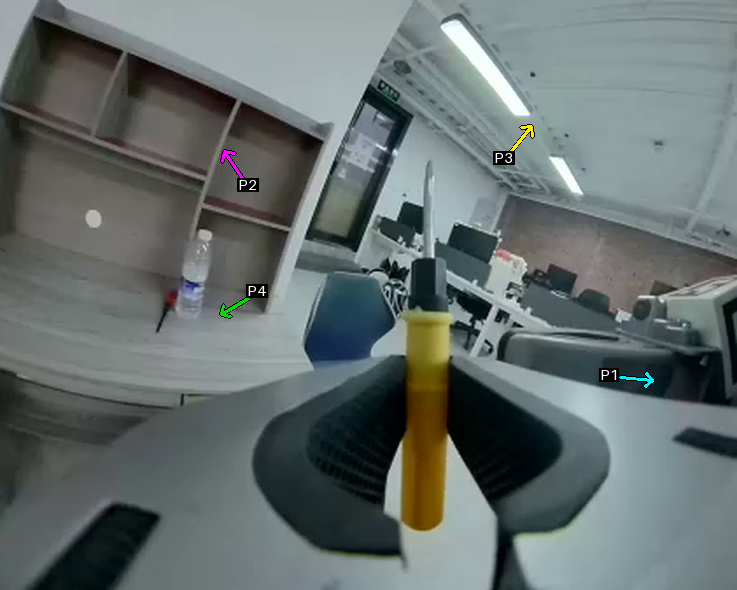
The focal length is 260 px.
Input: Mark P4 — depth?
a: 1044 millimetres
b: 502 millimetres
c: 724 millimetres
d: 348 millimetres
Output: c
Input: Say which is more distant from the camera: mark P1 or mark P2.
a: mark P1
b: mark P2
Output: b
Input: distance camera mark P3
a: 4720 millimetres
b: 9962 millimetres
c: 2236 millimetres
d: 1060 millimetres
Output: c
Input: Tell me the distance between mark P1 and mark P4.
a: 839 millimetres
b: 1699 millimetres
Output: a
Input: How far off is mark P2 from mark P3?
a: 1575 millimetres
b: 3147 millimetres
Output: b
